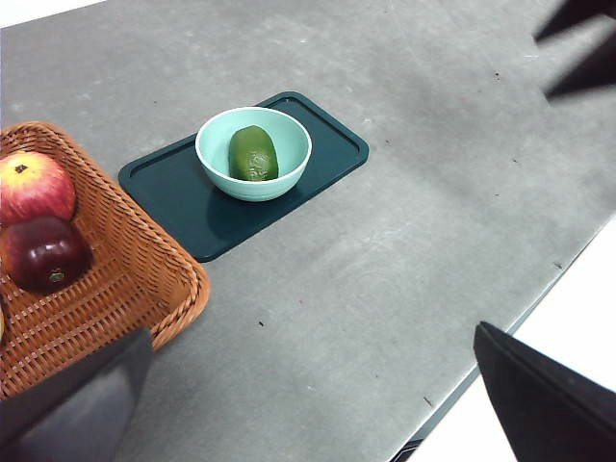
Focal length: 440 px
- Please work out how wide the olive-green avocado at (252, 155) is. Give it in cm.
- ~5.1 centimeters.
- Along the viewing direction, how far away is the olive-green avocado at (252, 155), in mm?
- ~460 millimeters.
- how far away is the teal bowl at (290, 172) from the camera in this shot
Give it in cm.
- ~44.6 centimeters.
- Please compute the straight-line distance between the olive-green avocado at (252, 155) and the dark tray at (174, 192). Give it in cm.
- ~9.9 centimeters.
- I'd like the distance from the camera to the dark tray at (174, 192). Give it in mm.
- ~481 millimeters.
